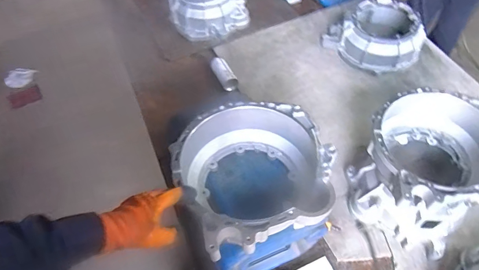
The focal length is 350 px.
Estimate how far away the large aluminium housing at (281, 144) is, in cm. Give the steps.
Edge pixels: (195, 212), (336, 151)
True size ≈ 33.4 cm
Apparent size = √((336 − 195)² + (212 − 151)²) = 154 px
Depth = focal length × true size / apparent size = 350 × 33.4 / 154 = 75.9 cm
